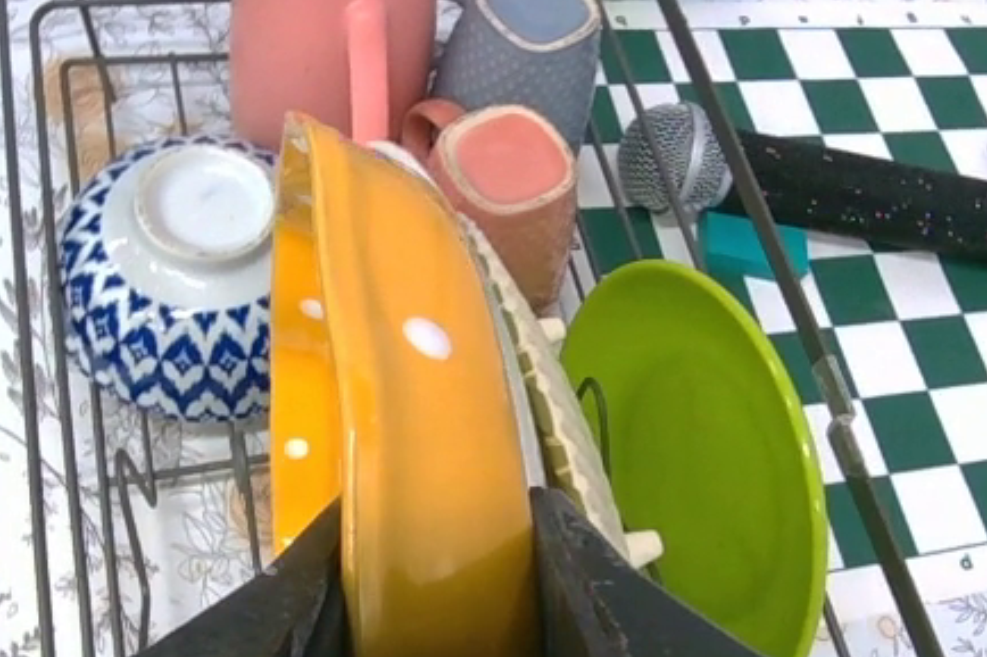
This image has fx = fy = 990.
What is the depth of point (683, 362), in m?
0.300
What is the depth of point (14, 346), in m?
0.383
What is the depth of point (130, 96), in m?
0.442
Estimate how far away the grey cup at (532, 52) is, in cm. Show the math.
Actual span ≈ 5.5 cm
Edge pixels: (448, 42), (597, 60)
Span in the image = √((597 − 448)² + (60 − 42)²) = 150 px
Distance = focal length × actual span ÷ span in the image = 990 × 5.5 ÷ 150 = 36.3 cm
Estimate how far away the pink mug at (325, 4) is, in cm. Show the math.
Actual span ≈ 7.3 cm
Edge pixels: (233, 4), (435, 4)
Span in the image = 435 − 233 = 202 px
Distance = focal length × actual span ÷ span in the image = 990 × 7.3 ÷ 202 = 35.8 cm
